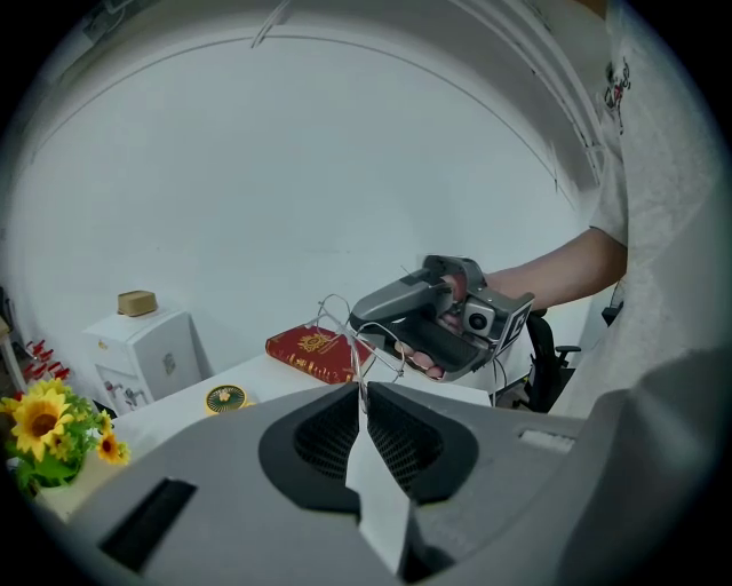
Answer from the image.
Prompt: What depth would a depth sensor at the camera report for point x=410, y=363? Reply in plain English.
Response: From where the picture was taken, point x=410, y=363 is about 0.183 m away.

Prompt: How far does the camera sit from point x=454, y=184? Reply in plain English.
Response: The distance from the camera to point x=454, y=184 is 0.668 m.

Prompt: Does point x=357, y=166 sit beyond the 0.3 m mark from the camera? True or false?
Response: true

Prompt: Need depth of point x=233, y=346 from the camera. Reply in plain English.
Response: The z-distance from the camera to point x=233, y=346 is 0.575 m.

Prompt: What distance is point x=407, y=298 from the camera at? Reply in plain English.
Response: Point x=407, y=298 has a depth from the camera of 0.161 m.

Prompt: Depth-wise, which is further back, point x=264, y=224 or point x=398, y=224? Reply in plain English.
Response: Comparing point x=398, y=224 and point x=264, y=224, the more distant object is point x=398, y=224.

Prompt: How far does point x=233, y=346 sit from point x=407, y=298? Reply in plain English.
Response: Straight-line distance, point x=407, y=298 to point x=233, y=346: 0.732 m.

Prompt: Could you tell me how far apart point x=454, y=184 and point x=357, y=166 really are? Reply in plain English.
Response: The estimated distance from point x=357, y=166 to point x=454, y=184 is 0.456 m.

